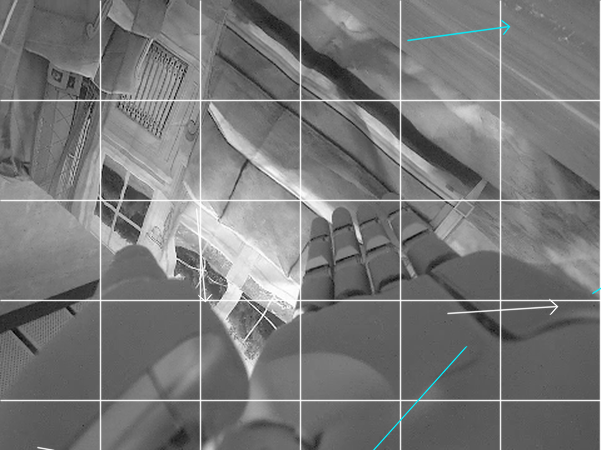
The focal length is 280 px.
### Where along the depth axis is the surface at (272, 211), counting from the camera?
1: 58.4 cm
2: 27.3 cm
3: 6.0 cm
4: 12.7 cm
1: 58.4 cm

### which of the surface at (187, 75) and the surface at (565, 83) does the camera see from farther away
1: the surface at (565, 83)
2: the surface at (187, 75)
2: the surface at (187, 75)

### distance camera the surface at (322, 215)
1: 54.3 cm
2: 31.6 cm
1: 54.3 cm

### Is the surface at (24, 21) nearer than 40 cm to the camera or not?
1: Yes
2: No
2: No

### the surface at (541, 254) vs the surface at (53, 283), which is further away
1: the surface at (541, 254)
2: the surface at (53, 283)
2: the surface at (53, 283)

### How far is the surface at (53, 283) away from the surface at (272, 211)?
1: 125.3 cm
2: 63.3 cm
1: 125.3 cm

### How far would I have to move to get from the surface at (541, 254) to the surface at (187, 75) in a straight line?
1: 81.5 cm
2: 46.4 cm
1: 81.5 cm

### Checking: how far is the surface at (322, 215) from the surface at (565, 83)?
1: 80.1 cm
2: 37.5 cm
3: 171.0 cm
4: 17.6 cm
2: 37.5 cm

